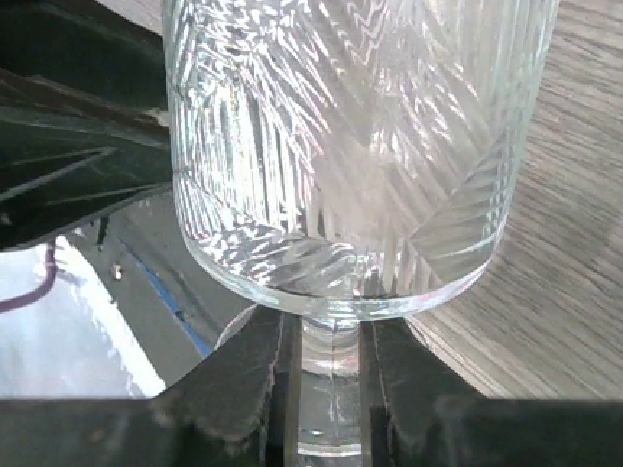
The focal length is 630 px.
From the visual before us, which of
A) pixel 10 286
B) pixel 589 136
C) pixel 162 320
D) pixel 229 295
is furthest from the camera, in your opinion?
pixel 10 286

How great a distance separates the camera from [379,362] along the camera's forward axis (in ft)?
0.316

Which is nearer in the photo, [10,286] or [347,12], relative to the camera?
[347,12]

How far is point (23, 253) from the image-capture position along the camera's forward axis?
0.533 m

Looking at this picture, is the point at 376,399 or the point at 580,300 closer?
the point at 376,399

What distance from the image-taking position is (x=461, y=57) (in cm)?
9.1

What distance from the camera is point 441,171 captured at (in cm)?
9.8

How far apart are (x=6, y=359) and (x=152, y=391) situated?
34.0 cm

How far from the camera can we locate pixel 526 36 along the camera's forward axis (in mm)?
96

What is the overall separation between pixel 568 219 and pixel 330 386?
0.071m

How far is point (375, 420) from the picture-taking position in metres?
0.077

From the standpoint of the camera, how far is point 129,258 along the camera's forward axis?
1.139 ft

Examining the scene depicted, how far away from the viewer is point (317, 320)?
0.108m

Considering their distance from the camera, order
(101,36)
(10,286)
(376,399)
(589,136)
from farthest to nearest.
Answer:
1. (10,286)
2. (101,36)
3. (589,136)
4. (376,399)

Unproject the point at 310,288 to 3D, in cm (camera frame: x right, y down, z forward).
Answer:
(0.0, 0.9, 10.5)

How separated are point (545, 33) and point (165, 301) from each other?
250 mm

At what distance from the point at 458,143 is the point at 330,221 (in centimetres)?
2.4

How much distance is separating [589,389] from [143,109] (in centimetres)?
17.3

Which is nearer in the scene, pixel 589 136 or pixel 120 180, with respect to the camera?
pixel 589 136

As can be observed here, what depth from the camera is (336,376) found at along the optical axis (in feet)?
0.385

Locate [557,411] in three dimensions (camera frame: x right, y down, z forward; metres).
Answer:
(0.014, 0.010, 0.034)

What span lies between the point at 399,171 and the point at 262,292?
32 mm

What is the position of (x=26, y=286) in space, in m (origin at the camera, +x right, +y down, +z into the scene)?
(-0.234, 0.044, 0.527)
